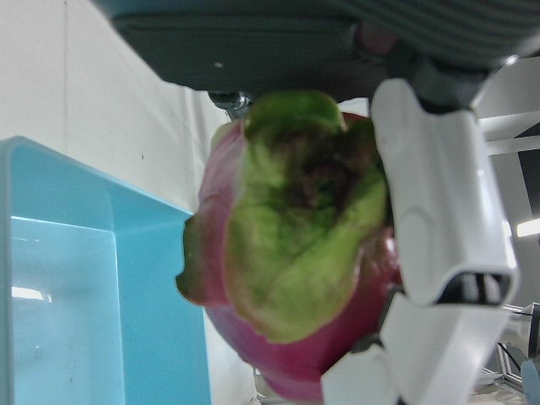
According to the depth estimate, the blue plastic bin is 41.2 centimetres from the camera.
